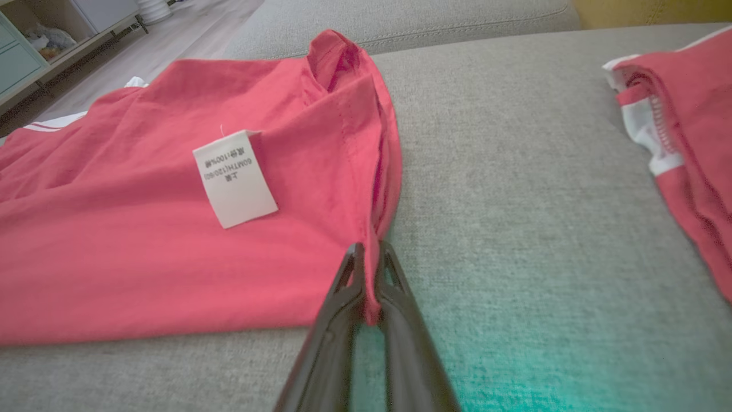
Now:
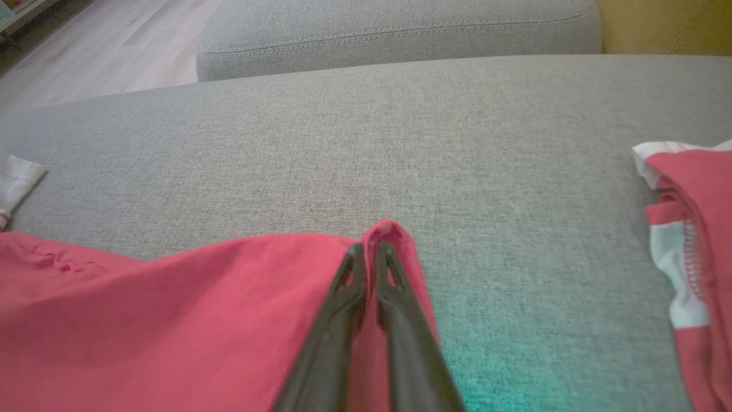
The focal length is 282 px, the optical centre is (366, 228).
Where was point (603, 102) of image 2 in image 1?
[577, 50]
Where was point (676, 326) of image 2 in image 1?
[656, 174]
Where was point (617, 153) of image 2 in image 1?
[591, 77]
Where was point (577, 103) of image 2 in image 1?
[554, 52]
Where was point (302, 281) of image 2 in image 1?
[322, 165]
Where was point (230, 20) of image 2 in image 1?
[249, 39]
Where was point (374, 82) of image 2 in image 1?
[377, 58]
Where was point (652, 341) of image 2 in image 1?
[637, 189]
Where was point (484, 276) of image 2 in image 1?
[481, 158]
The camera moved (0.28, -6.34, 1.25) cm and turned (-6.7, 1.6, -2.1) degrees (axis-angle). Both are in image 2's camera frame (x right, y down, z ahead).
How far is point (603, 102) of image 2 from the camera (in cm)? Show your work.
In image 1: (577, 50)
Lens distortion: small
Corrected for the turn = (577, 50) rotated by (6.7, -1.6, 2.1) degrees = (589, 13)
Disparity in y = 13 - 102 = -89 px
Pixels from centre = 13 - 228 = -215 px
Depth = (focal length * move down - pixels from centre * move ahead) / disparity = (282 * (-6.34) - (-215) * 1.25) / (-89) = (-1787.88 - (-268.75)) / (-89) = -1519.13 / (-89) = 17.1 cm
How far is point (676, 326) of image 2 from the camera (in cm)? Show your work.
In image 1: (656, 174)
Lens distortion: too large to triangulate
Depth: about 9.2 cm
